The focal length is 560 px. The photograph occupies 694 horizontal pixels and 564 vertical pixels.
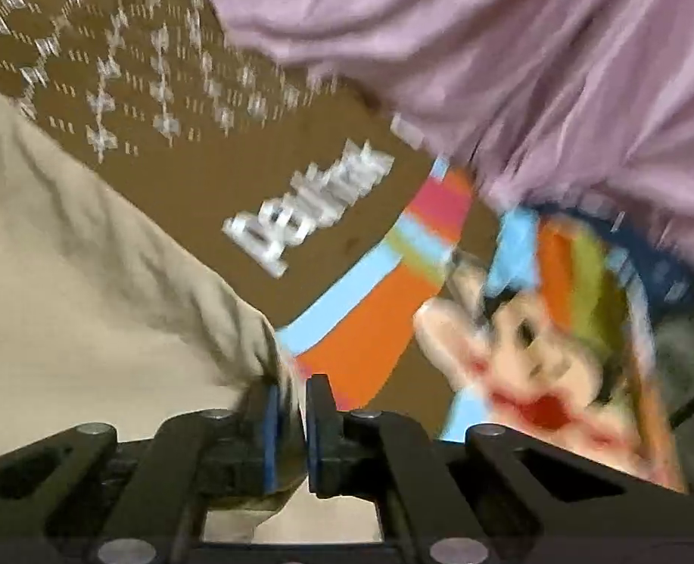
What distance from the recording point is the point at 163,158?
1.620ft

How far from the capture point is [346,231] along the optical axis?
60.3 centimetres

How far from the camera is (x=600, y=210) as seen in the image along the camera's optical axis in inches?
46.34

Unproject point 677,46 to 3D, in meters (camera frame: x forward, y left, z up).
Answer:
(0.997, -0.730, 0.492)

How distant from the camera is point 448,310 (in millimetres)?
614

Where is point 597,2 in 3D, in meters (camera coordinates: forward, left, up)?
(0.970, -0.523, 0.555)

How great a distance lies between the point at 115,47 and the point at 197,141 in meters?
0.178

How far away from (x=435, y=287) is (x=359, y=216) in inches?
4.70

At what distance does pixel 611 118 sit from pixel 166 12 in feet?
3.042

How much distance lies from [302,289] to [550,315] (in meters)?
0.396

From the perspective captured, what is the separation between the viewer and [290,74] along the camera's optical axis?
852 mm

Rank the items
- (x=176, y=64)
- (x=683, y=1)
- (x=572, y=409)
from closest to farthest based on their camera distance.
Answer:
(x=572, y=409)
(x=176, y=64)
(x=683, y=1)

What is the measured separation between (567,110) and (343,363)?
3.069 ft

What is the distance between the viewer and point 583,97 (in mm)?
1101

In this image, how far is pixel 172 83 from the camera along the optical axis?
61.0 cm

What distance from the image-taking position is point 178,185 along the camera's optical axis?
0.484 metres

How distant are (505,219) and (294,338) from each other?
608 millimetres

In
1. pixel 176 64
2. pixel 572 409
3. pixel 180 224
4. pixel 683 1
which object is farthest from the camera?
pixel 683 1

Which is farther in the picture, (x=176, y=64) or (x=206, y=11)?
(x=206, y=11)

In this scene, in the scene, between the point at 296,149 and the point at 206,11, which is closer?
the point at 296,149

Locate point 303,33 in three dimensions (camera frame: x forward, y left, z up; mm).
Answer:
(903, 70, 425)

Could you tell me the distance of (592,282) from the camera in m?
0.845

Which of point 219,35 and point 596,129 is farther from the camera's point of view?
point 596,129
